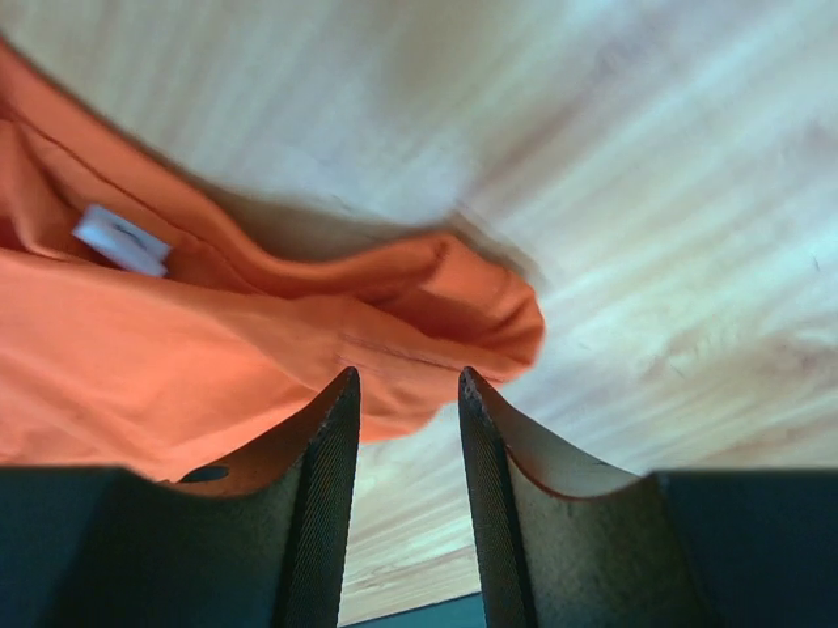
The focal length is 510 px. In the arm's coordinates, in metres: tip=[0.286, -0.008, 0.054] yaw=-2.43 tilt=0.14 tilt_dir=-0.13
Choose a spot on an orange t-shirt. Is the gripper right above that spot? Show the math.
Orange t-shirt: at (432, 302)
Where the gripper would land: (415, 335)
Gap right in the picture ≈ 0.004 m
Gap up in the picture ≈ 0.005 m
Picture right, in the arm's axes = (cos(yaw), sin(yaw)) = (cos(-2.43), sin(-2.43)) = (-0.757, -0.653)
Picture up, in the arm's axes = (-sin(yaw), cos(yaw)) = (0.653, -0.757)
Move = gap right × picture right + gap up × picture up = 0.004 × (-0.757, -0.653) + 0.005 × (0.653, -0.757) = (0.000, -0.006) m
New position = tip + move = (0.286, -0.008) + (0.000, -0.006) = (0.286, -0.014) m
Distance to move = √(0.000² + (-0.006)²) = 0.006 m
Lined up (within 0.02 m)? 0.006 < 0.02, so yes
